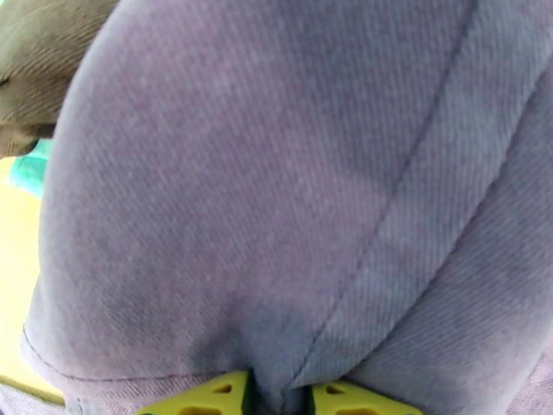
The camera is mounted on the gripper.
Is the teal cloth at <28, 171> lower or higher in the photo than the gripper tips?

higher

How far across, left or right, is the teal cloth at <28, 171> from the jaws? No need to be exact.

left: 11 cm

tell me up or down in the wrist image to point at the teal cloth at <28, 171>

up

